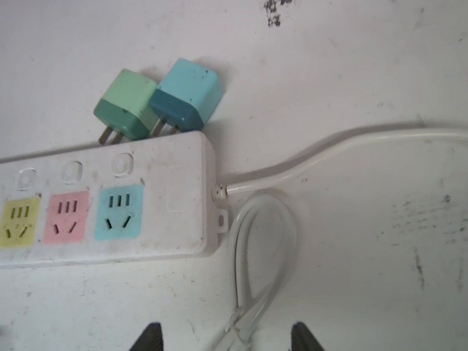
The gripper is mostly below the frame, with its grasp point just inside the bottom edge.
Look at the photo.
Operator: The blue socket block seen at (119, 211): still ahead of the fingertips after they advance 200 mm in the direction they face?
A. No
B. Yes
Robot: A. No
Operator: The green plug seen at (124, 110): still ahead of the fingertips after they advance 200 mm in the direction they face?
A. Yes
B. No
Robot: B. No
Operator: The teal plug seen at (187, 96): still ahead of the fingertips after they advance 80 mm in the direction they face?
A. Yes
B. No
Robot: A. Yes
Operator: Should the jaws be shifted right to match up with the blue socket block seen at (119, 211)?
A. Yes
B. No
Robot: B. No
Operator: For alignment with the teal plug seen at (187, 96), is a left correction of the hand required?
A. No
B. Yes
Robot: B. Yes
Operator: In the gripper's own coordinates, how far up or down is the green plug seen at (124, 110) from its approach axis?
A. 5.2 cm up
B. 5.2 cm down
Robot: A. 5.2 cm up
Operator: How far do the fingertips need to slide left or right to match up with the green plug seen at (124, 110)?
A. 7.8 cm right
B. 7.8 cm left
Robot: B. 7.8 cm left
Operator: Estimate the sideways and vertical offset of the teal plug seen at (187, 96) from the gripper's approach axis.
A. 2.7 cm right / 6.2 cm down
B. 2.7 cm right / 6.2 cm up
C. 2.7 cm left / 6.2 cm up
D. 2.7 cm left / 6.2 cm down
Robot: C. 2.7 cm left / 6.2 cm up
